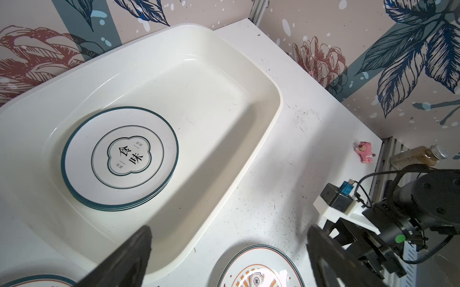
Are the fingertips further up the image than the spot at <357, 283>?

yes

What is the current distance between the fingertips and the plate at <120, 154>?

11.3 inches

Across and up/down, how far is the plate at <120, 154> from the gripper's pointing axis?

left: 7.8 inches / down: 2.7 inches

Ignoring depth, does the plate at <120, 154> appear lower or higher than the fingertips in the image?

higher

